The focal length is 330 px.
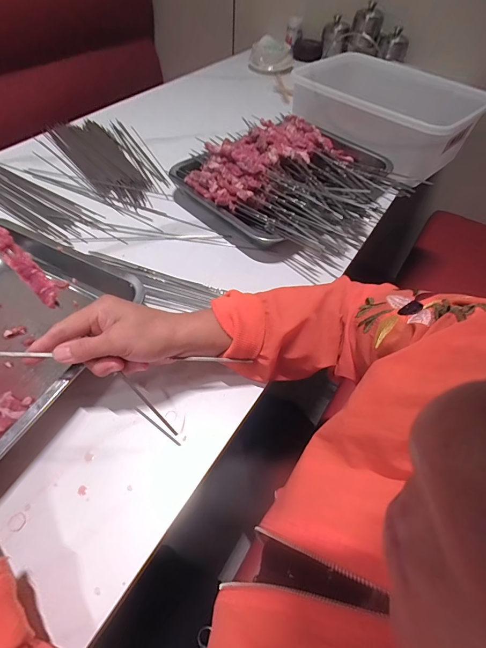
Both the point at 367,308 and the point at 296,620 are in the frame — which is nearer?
the point at 296,620

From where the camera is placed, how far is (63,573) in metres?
0.268

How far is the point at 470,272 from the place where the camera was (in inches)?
47.23

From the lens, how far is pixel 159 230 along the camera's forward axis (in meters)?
0.535

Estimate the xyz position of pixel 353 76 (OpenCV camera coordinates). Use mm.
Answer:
(274, -614, 823)

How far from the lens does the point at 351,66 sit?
2.675ft

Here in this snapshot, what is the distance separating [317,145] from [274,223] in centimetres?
21.1

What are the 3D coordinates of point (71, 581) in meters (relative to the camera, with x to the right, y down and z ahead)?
(-0.137, 0.206, 0.266)

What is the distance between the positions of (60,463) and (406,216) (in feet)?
4.426

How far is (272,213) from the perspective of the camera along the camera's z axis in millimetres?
508

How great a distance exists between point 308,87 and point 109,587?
2.785 feet

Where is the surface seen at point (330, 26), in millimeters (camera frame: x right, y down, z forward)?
(317, -1082, 1207)

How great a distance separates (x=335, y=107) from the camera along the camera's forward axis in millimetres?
680

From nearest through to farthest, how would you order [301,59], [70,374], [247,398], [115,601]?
[115,601], [70,374], [247,398], [301,59]

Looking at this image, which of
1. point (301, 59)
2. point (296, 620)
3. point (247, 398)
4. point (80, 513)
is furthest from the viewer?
point (301, 59)

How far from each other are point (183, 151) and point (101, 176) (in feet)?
0.540

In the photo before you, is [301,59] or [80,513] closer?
[80,513]

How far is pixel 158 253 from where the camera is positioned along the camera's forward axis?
0.501 metres

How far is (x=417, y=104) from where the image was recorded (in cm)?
79.7

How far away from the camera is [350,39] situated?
1.218 metres

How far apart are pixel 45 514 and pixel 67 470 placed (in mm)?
37

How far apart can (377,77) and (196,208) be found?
0.607 metres
